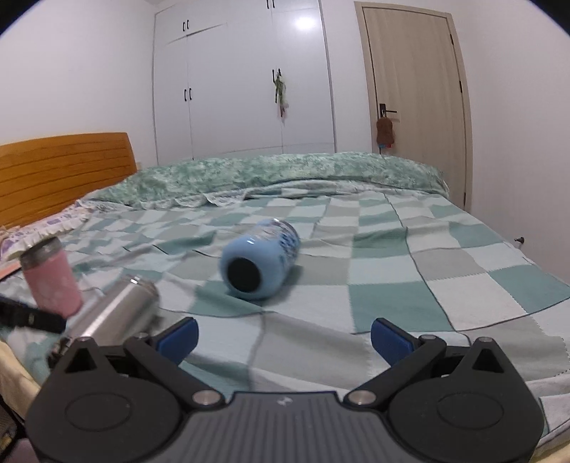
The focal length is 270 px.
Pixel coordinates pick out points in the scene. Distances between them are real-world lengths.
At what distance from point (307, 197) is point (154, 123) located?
2.14m

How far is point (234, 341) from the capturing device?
237 millimetres

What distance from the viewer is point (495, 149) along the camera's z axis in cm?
139.1

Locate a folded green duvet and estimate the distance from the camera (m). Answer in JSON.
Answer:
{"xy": [285, 175], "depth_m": 0.985}

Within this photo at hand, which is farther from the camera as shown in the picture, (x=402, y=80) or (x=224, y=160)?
(x=402, y=80)

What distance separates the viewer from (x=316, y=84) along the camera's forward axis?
1786 mm

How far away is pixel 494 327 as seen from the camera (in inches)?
7.53

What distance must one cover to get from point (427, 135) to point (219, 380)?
2248mm

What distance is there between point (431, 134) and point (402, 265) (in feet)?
6.54

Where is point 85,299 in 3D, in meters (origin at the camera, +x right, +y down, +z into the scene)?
(-0.314, 0.068, 0.322)

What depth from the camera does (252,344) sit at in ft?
0.76

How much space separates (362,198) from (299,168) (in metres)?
0.29

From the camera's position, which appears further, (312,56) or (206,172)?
(312,56)

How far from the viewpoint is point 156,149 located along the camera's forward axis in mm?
2229

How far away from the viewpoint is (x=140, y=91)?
1.84 metres

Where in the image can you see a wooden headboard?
[60,175]

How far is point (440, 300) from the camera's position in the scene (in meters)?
0.26

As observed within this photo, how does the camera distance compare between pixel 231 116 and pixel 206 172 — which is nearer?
pixel 206 172

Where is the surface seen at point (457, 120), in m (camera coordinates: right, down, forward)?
(1.419, -1.123, 1.645)
